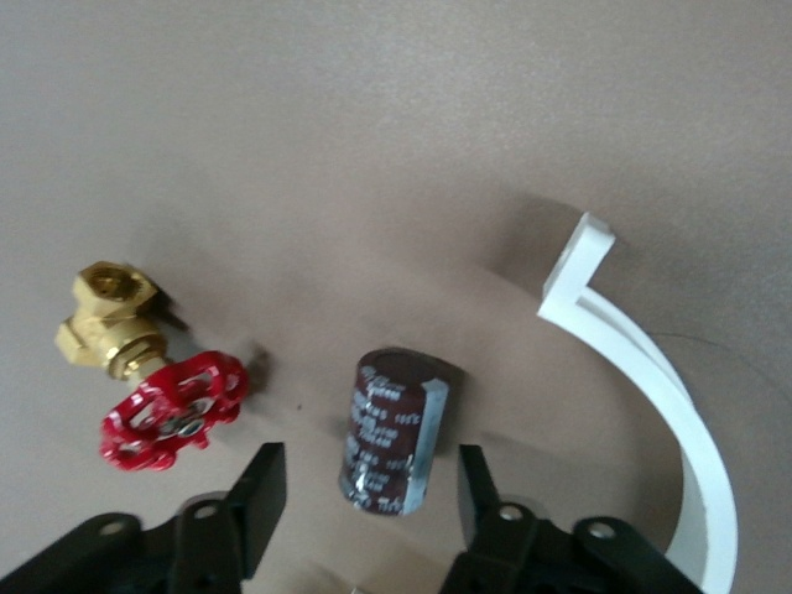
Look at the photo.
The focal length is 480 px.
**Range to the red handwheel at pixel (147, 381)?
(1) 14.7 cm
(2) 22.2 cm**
1

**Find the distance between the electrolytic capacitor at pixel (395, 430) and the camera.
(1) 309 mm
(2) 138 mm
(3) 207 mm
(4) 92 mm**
2

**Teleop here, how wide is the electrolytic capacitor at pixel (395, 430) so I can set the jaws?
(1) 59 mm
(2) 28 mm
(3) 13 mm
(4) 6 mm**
2

